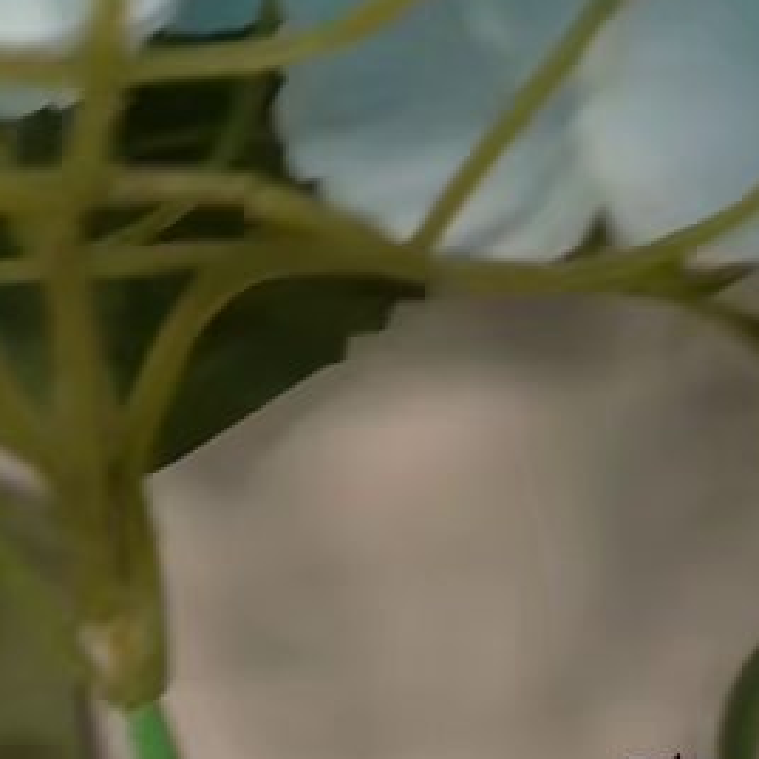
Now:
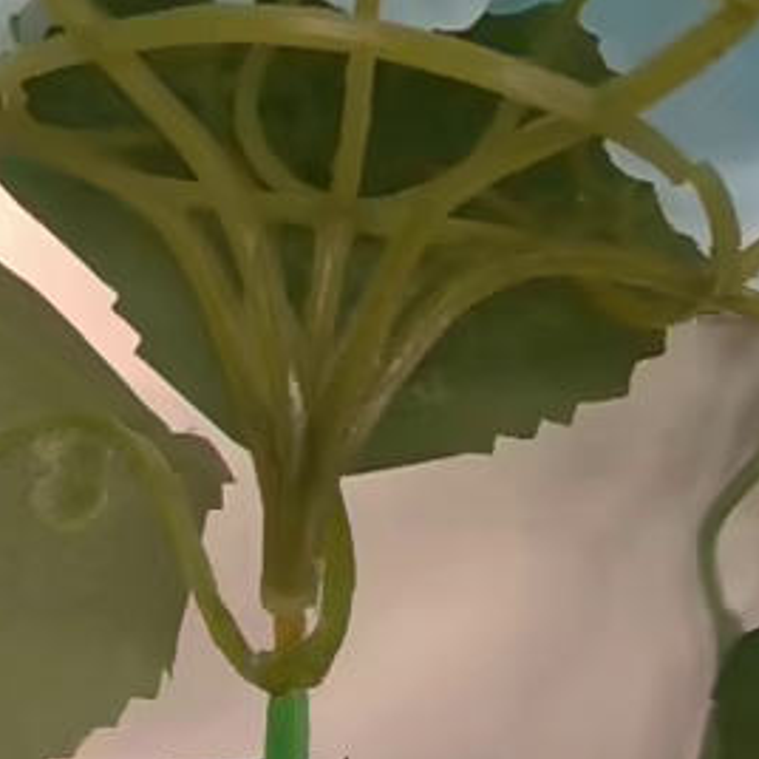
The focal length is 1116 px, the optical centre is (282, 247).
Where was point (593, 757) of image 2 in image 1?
out of view
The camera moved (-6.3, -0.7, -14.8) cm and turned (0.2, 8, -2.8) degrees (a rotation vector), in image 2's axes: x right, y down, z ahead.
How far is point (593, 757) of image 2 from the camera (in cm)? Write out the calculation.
Match in image 1: out of view, so can't triangulate
Estimated depth ≈ 27.3 cm
